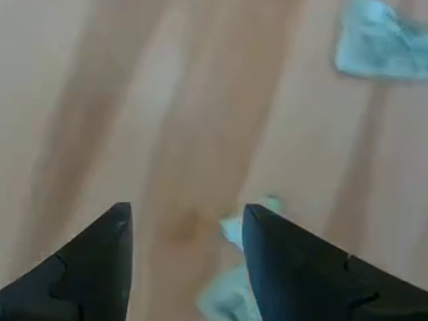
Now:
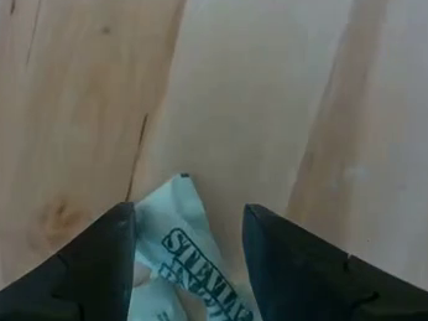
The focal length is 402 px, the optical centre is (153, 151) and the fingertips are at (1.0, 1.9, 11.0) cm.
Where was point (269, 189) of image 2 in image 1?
[317, 211]
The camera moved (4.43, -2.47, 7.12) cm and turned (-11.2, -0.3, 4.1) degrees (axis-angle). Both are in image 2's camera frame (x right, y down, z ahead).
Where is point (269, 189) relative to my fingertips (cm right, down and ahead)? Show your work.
In image 1: (317, 211)
Lens distortion: small
With the camera's turn undone = (317, 211) rotated by (11.2, 0.3, -4.1) degrees = (319, 120)
Parallax in y = 120 − 189 = -69 px
Pixels from centre = 120 − 151 = -31 px
Depth = (focal length × move down − pixels from centre × move ahead) / parallax = (402 × (-2.47) − (-31) × 7.12) / (-69) = (-992.94 − (-220.72)) / (-69) = -772.22 / (-69) = 11.2 cm
Right of the camera = (x − centre x) × depth / focal length = (269 − 153) × 11.2 / 402 = 3.2 cm
Down from the camera = (y − centre y) × depth / focal length = (189 − 151) × 11.2 / 402 = 1.1 cm
From the fingertips = (right, down, depth) − fingertips = (3.2, 1.1, 11.2) − (1.0, 1.9, 11.0) = (2.2, -0.8, 0.2) cm
Would the fingertips close on that exact spot? maybe
